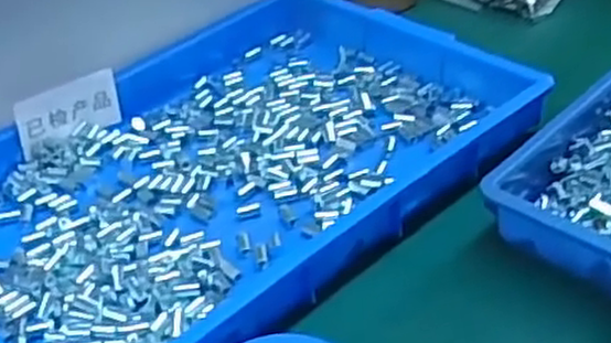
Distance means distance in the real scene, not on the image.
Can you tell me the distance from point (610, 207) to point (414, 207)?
0.414 feet

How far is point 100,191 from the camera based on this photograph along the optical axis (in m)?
0.635

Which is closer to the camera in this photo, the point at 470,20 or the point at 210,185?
the point at 210,185

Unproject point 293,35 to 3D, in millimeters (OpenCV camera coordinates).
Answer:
(-11, -126, 784)

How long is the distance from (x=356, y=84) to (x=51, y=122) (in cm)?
24.7

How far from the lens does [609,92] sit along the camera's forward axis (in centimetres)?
61.3

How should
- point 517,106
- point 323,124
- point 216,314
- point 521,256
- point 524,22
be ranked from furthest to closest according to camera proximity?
point 524,22
point 323,124
point 517,106
point 521,256
point 216,314

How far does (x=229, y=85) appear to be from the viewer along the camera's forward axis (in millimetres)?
725

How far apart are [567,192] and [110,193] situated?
0.328 m

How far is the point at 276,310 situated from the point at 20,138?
0.269m

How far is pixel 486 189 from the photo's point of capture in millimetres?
529

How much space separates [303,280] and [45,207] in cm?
22.4

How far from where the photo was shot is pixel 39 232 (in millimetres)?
593

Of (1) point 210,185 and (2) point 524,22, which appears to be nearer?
(1) point 210,185

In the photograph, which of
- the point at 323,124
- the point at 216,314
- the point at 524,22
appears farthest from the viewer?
the point at 524,22

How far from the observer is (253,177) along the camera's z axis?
62.1 centimetres

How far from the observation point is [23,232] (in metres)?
0.605

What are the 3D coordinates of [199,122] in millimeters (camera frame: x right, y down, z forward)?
(-86, -39, 682)

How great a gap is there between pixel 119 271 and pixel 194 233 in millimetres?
60

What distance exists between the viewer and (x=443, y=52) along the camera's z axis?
0.686 m

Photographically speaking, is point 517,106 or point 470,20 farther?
point 470,20

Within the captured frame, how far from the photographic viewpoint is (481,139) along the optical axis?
0.592 metres

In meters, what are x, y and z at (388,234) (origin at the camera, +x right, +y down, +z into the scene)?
(0.055, 0.042, 0.555)
